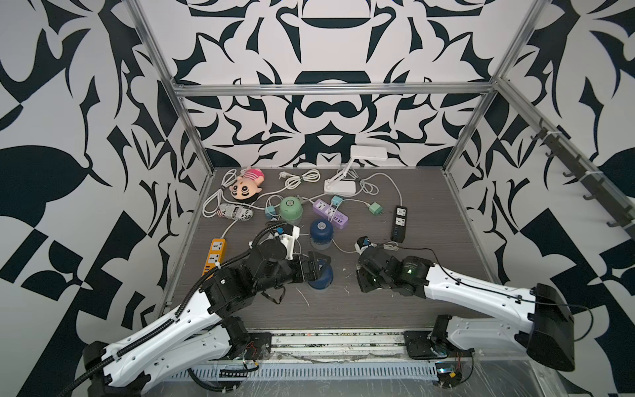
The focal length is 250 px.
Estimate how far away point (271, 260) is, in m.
0.49
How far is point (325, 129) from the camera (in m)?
1.10
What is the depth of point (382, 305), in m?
0.83
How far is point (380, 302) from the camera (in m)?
0.84
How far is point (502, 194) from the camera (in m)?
0.90
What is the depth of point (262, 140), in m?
1.14
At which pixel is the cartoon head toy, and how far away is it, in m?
(248, 183), 1.050 m
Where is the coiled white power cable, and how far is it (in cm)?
(312, 175), 115.6 cm
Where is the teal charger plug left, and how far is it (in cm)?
(270, 210), 102.5 cm
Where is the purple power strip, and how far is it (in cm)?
(335, 216), 101.3 cm
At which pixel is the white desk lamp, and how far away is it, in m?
(335, 184), 1.109 m
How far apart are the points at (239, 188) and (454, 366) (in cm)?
93.7
